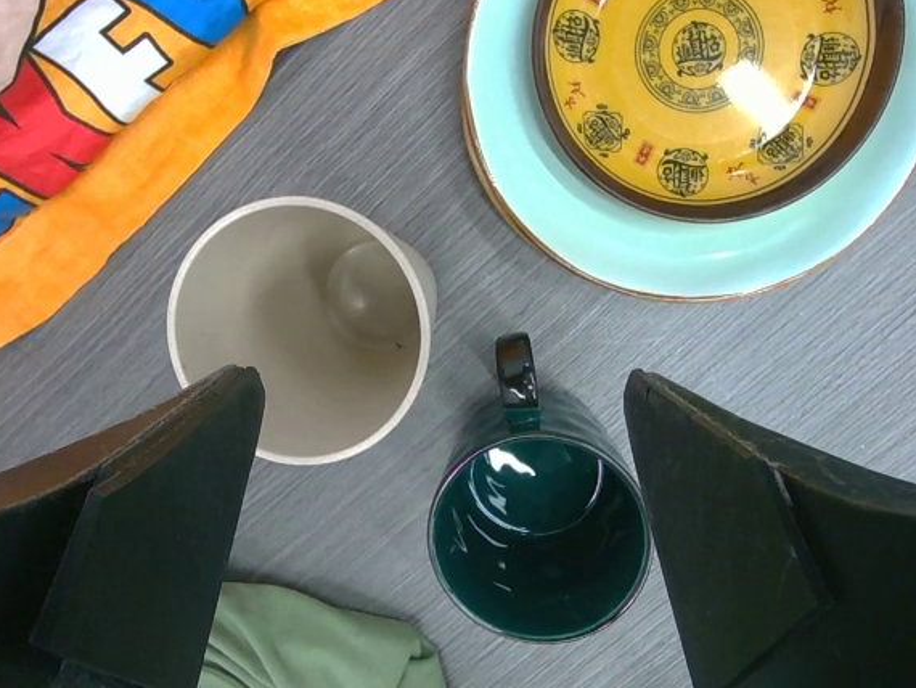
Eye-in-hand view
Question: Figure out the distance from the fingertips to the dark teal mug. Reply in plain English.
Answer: The dark teal mug sits 204 mm from the gripper's fingertips.

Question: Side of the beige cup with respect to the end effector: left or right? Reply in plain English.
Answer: Relative to the end effector, the beige cup falls on the left.

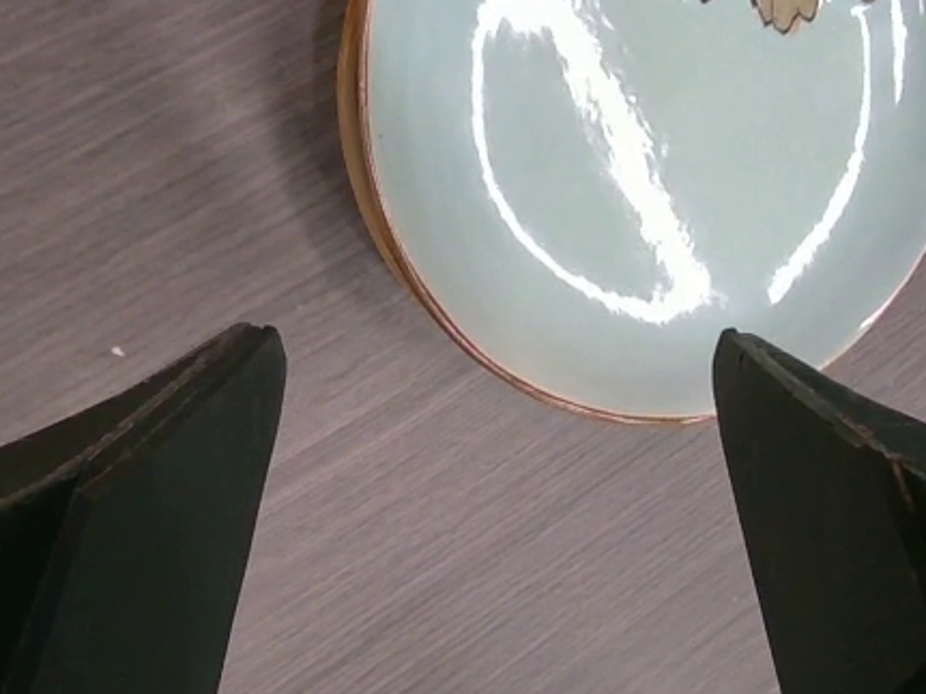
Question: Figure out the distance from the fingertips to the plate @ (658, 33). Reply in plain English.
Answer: The plate @ (658, 33) sits 129 mm from the gripper's fingertips.

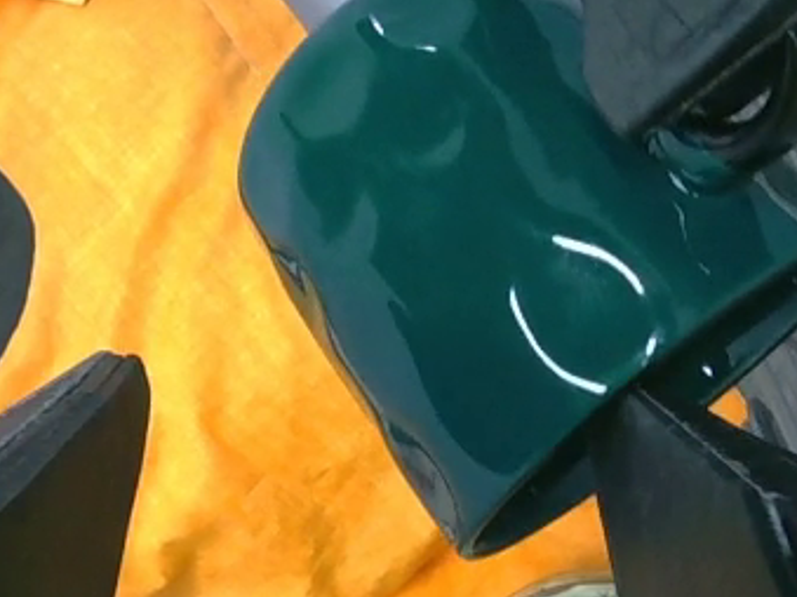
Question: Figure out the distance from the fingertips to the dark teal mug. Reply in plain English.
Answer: The dark teal mug sits 31 mm from the gripper's fingertips.

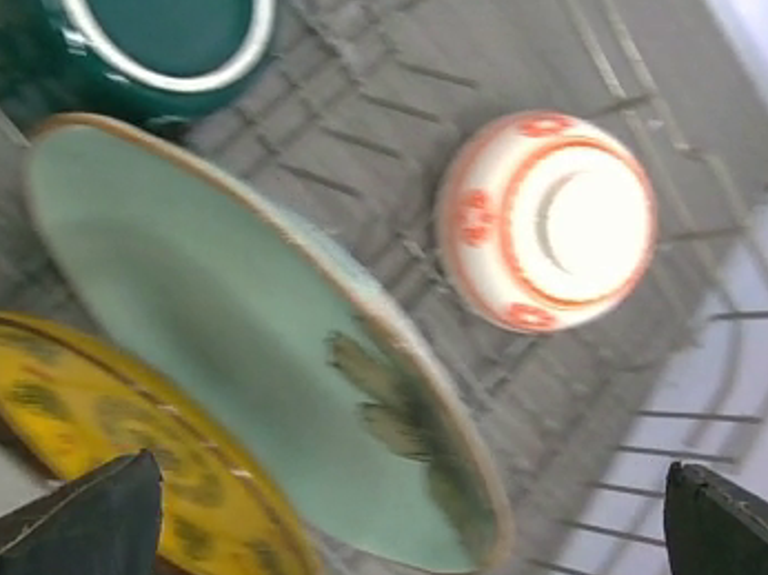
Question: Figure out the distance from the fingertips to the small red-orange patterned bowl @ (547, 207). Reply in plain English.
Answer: The small red-orange patterned bowl sits 269 mm from the gripper's fingertips.

